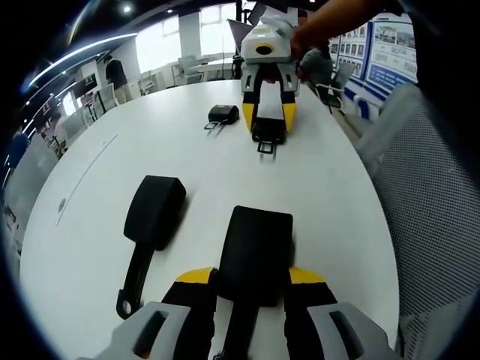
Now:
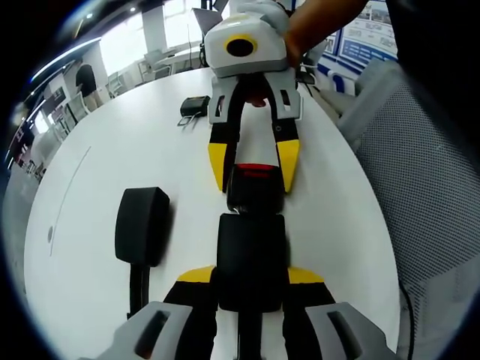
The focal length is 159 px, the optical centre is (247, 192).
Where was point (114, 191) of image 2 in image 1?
[134, 178]
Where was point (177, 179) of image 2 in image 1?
[196, 176]
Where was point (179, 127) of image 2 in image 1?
[205, 130]
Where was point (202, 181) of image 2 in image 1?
[220, 181]
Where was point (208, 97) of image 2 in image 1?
[235, 107]
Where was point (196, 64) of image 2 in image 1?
[227, 75]
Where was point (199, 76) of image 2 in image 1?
[229, 86]
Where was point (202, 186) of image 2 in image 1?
[219, 185]
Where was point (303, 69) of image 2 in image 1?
[330, 92]
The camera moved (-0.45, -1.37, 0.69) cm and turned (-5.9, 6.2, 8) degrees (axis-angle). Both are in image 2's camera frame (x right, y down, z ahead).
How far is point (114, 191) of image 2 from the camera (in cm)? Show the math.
In image 1: (134, 178)
Lens distortion: too large to triangulate
Depth by eye ≈ 16.8 cm
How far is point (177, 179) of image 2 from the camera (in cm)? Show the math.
In image 1: (196, 176)
Lens distortion: too large to triangulate
Depth by eye ≈ 17.5 cm
